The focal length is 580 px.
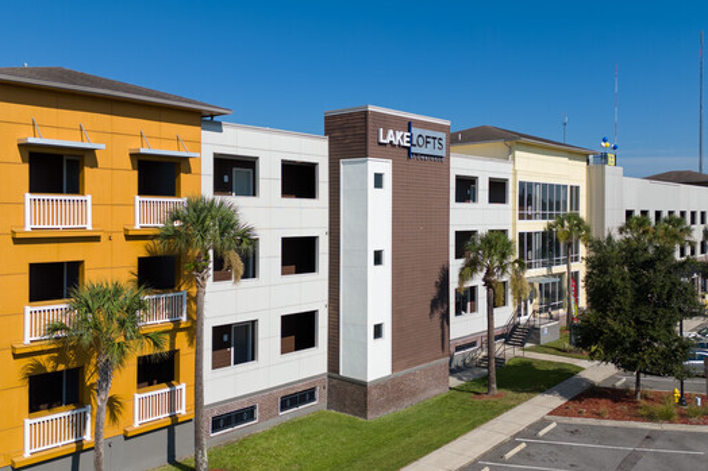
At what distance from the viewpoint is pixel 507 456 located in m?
23.4

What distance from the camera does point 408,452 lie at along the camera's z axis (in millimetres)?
24186

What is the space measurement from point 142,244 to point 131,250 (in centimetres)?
47

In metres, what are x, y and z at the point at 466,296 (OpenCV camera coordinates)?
(7.49, 4.03, 38.07)

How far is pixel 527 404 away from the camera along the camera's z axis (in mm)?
29884

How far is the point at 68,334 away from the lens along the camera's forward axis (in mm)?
18610

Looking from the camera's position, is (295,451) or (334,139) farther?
(334,139)

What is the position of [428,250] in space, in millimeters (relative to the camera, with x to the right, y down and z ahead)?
(4171, 821, 31893)

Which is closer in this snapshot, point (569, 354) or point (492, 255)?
point (492, 255)

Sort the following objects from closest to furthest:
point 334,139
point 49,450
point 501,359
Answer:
point 49,450 < point 334,139 < point 501,359

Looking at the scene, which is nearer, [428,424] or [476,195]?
[428,424]

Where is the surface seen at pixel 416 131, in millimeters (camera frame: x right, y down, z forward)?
(3345, -5526, 30494)

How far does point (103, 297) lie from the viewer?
61.1ft

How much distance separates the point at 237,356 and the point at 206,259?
6388 millimetres

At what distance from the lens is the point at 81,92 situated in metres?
20.1

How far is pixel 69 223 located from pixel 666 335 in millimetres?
26609

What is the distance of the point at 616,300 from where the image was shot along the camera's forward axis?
2880cm

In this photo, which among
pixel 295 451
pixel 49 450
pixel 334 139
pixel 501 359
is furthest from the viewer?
pixel 501 359

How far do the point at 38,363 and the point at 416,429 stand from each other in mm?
16027

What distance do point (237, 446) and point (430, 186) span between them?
54.1 feet

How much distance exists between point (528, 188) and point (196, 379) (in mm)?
30546

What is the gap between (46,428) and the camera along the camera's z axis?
19.5 m

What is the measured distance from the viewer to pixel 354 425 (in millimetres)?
27339
